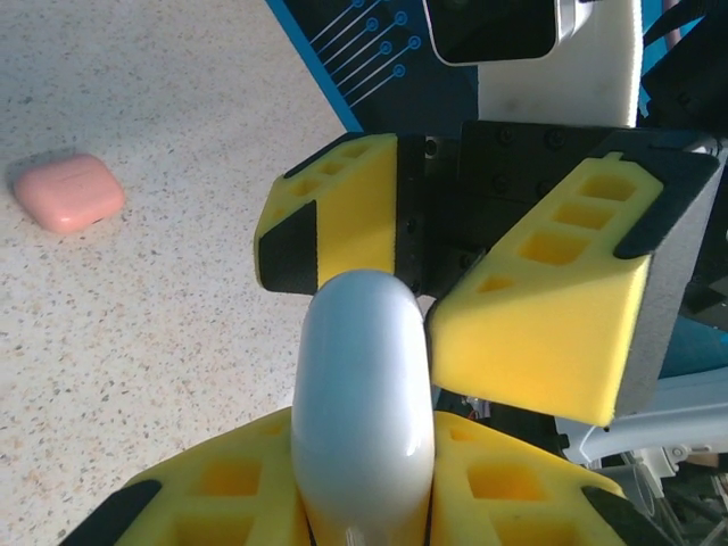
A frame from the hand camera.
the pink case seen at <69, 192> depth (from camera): 27.5 centimeters
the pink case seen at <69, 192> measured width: 5.5 centimeters
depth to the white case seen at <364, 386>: 5.8 centimeters
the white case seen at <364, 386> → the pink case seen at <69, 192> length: 29.2 centimeters
